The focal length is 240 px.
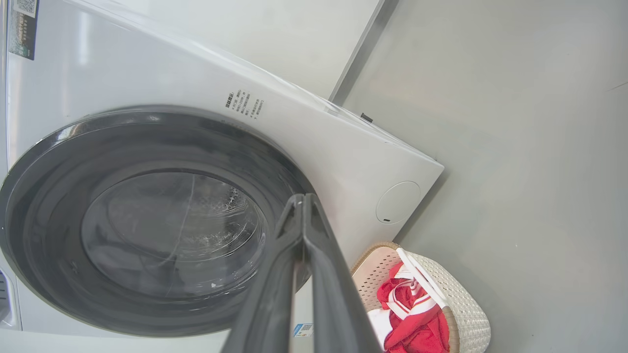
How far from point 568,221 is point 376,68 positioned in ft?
2.739

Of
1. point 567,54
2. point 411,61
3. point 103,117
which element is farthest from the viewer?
point 411,61

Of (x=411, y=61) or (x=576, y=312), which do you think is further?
(x=411, y=61)

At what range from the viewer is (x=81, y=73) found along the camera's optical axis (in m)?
0.283

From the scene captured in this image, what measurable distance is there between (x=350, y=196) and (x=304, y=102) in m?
0.205

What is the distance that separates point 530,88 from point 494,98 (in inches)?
2.64

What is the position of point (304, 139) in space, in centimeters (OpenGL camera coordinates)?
(-1.5, 9.4, -40.4)

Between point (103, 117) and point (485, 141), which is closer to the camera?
point (103, 117)

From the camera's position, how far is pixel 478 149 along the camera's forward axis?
1.697 ft

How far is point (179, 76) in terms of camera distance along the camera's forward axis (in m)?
0.312

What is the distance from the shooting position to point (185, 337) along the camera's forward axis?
54.5 centimetres

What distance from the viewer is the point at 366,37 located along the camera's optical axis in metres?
0.975

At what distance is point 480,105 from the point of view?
0.538 meters

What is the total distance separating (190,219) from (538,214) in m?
0.616

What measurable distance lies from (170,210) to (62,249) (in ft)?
0.535

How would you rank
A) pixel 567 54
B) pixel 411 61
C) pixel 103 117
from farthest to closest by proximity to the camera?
pixel 411 61 → pixel 567 54 → pixel 103 117

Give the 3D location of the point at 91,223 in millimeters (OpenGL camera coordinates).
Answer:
(-353, -44, -374)

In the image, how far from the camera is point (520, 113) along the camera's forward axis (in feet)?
1.505

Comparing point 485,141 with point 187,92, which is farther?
point 485,141

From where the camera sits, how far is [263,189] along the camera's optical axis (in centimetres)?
41.7

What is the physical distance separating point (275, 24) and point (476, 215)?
2.810 feet

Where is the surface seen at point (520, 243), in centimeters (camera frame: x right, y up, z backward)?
(35.3, -8.2, -40.4)

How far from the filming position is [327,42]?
90.6 cm
